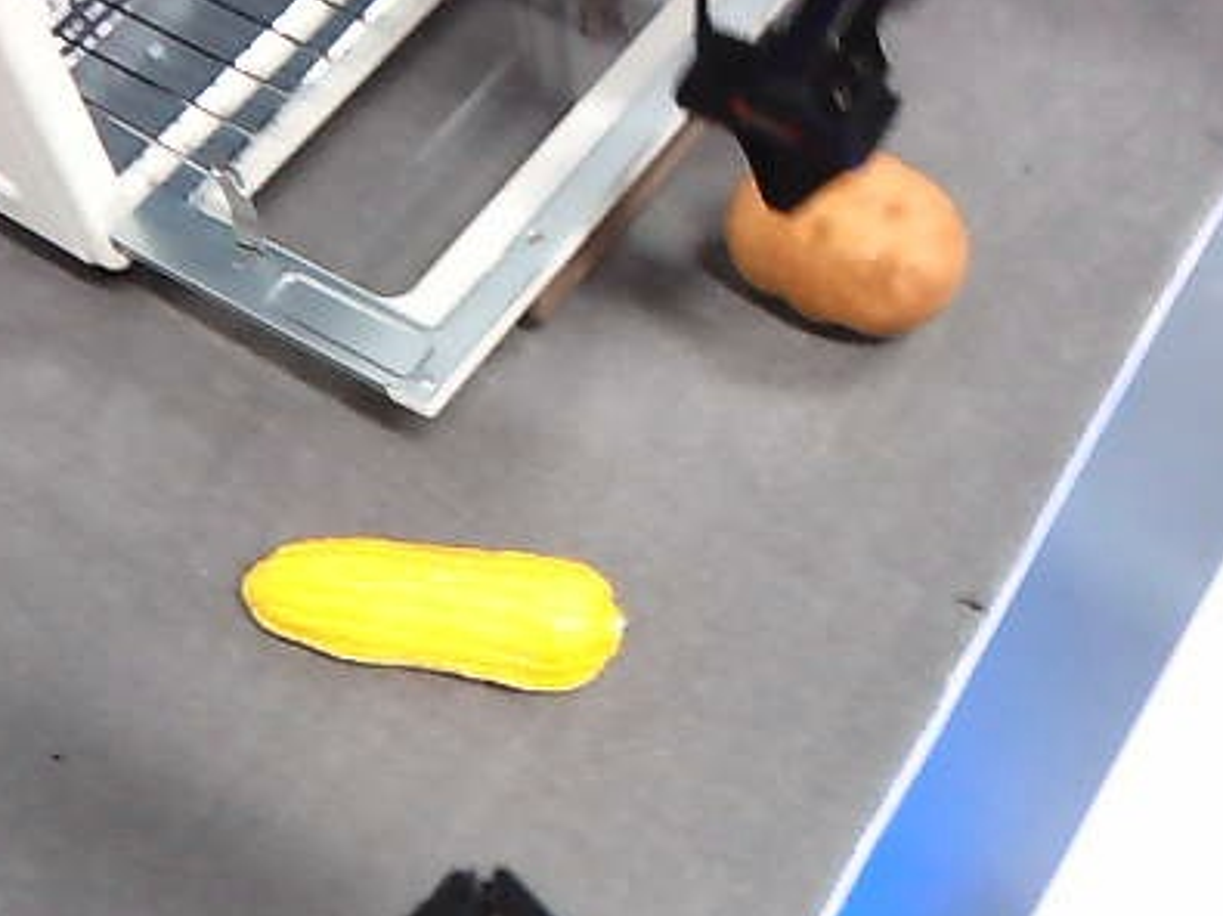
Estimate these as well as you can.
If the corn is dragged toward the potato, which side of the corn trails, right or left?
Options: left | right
left
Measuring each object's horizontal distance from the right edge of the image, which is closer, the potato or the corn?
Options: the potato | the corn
the potato
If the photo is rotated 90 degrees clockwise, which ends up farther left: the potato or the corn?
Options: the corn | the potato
the corn
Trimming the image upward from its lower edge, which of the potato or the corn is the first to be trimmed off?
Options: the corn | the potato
the corn
